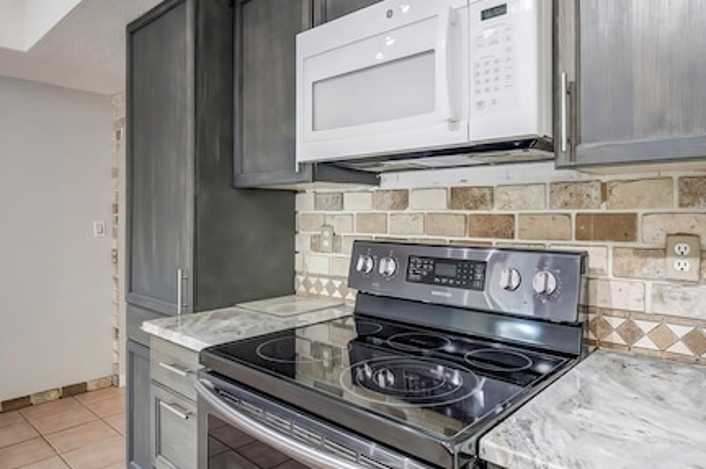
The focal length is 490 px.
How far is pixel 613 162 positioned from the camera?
1.01 metres

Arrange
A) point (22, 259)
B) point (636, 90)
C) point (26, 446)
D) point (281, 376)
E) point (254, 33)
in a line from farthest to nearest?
point (22, 259), point (26, 446), point (254, 33), point (281, 376), point (636, 90)

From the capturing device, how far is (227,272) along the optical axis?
207 cm

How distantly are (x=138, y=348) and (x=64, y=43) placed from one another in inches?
63.9

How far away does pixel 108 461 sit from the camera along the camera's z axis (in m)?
2.72

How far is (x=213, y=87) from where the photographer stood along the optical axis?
1982mm

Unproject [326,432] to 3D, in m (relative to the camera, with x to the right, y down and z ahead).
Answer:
(-0.05, 0.41, 1.05)

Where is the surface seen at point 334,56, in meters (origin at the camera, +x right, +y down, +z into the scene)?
(-0.06, -0.55, 1.48)

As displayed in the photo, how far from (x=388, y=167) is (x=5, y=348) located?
3.06 meters

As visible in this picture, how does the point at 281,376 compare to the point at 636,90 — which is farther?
the point at 281,376

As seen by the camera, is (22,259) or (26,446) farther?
(22,259)

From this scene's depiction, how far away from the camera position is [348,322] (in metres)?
1.78

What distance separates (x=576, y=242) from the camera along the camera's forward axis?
1390 millimetres

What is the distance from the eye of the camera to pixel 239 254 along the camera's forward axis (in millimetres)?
2117

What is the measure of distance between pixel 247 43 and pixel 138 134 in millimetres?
740

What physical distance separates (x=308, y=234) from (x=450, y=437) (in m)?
1.50

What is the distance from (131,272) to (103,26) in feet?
3.86

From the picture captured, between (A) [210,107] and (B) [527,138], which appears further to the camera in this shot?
(A) [210,107]

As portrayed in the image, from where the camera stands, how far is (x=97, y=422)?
3223 millimetres

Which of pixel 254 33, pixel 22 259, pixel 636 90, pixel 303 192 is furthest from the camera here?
pixel 22 259

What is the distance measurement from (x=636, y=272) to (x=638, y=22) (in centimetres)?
65

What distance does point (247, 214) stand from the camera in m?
2.14

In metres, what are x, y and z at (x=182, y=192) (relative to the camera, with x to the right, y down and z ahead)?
(-0.68, -0.17, 1.99)
